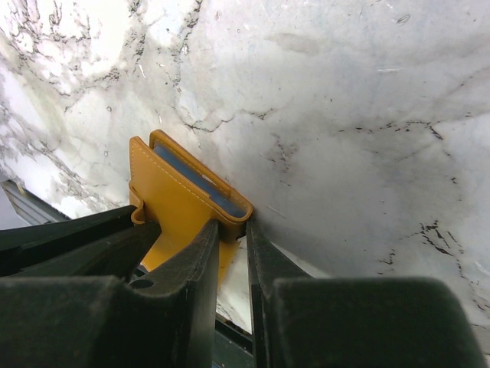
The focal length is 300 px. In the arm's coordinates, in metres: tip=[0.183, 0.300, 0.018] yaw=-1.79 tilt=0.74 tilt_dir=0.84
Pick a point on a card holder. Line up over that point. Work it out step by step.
Card holder: pixel (176, 192)
Going straight down, the gripper lands at: (234, 225)
Error right in the image ≈ -0.030 m
Error up in the image ≈ 0.013 m
Image right, in the arm's axes = (cos(yaw), sin(yaw)) = (cos(-1.79), sin(-1.79)) = (-0.217, -0.976)
Image up, in the arm's axes = (-sin(yaw), cos(yaw)) = (0.976, -0.217)
Move = error right * image right + error up * image up = -0.030 * (-0.217, -0.976) + 0.013 * (0.976, -0.217) = (0.019, 0.026) m
Target = tip + move = (0.183, 0.300) + (0.019, 0.026) = (0.202, 0.326) m
Distance to move = sqrt(0.019^2 + 0.026^2) = 0.032 m
Lined up already (within 0.02 m)? 0.032 >= 0.02, so no
